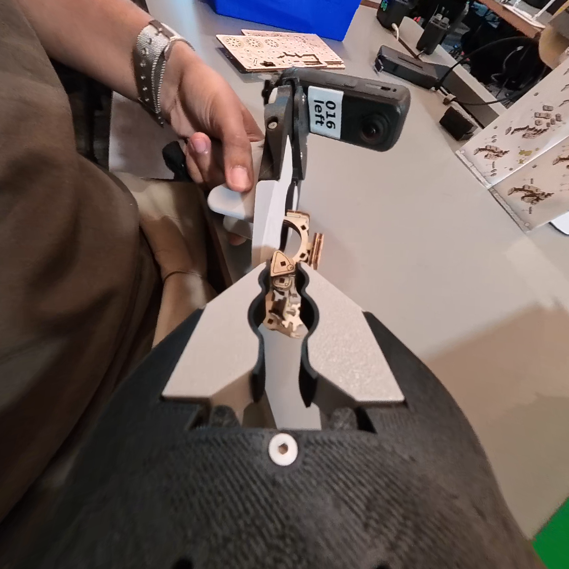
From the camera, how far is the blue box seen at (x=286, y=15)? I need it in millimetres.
Close to 448 mm.
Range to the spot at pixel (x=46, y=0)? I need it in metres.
About 0.195 m.
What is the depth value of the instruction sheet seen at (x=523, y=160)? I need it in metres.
The instruction sheet seen at (x=523, y=160) sits about 0.353 m away.
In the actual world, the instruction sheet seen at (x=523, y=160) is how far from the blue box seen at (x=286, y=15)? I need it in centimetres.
roughly 48.4 cm
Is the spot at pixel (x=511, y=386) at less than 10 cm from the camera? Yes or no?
no
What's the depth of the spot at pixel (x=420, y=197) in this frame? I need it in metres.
Its depth is about 0.332 m.
